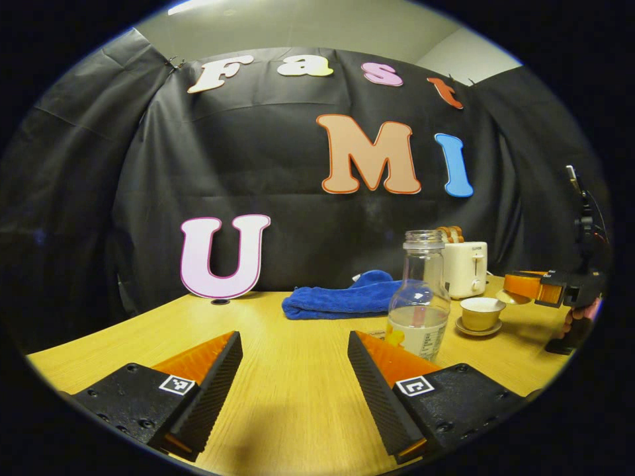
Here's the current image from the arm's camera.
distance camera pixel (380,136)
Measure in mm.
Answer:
Pixel (380,136) sits about 689 mm away.
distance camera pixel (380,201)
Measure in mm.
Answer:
Pixel (380,201) sits about 730 mm away.
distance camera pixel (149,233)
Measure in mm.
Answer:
Pixel (149,233) sits about 611 mm away.
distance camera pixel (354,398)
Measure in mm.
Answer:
Pixel (354,398) sits about 172 mm away.
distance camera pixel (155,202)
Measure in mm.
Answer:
Pixel (155,202) sits about 624 mm away.
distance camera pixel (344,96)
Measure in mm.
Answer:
Pixel (344,96) sits about 692 mm away.
